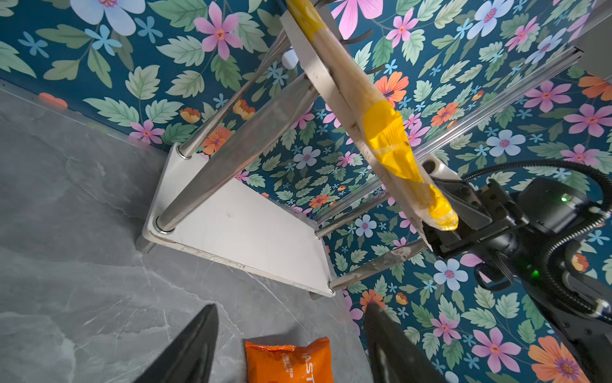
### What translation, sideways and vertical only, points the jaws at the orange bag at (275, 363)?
3.5cm left, 32.1cm down

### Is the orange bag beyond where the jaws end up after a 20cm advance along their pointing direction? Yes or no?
No

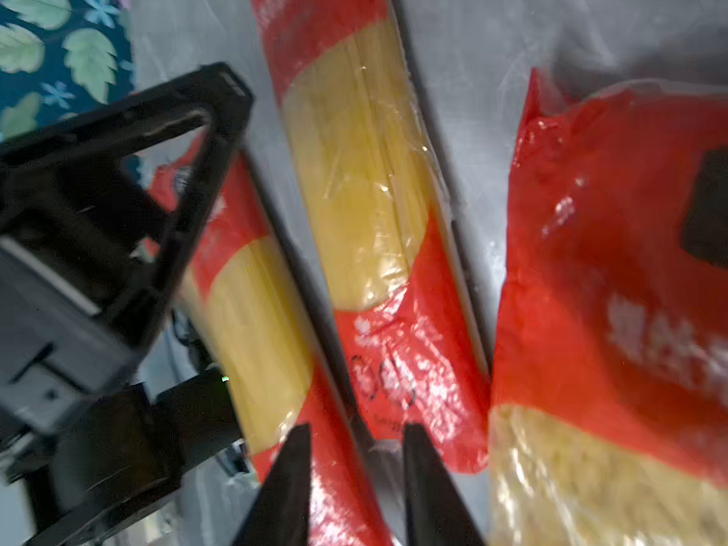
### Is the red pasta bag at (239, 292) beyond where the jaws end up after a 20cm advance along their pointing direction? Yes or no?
No

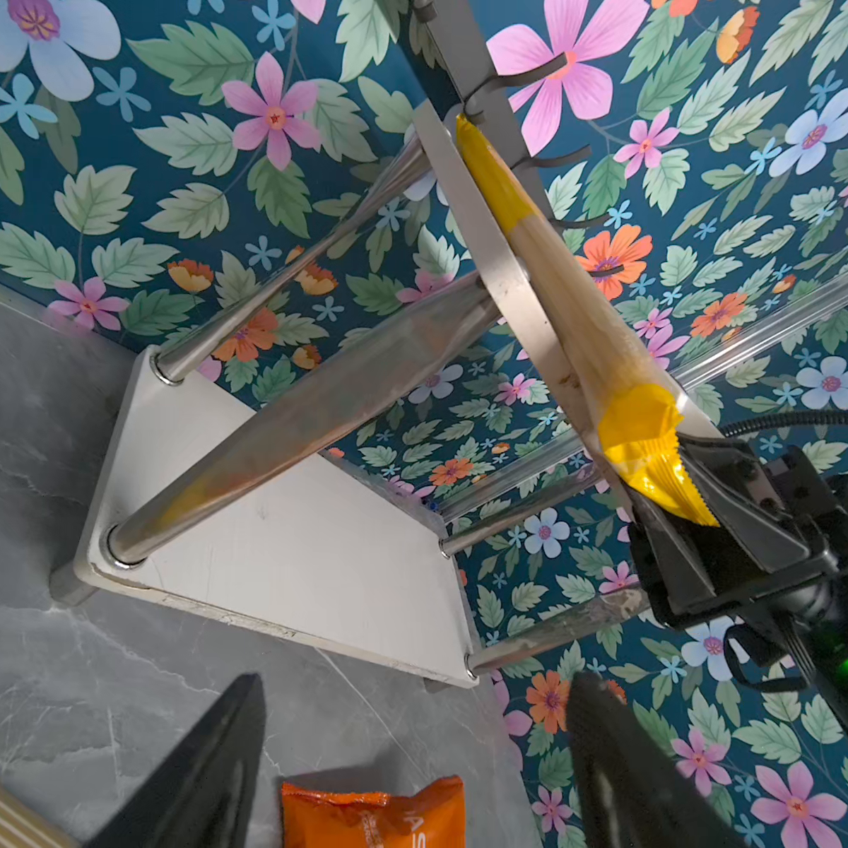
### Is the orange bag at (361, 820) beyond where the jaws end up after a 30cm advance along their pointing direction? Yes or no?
No

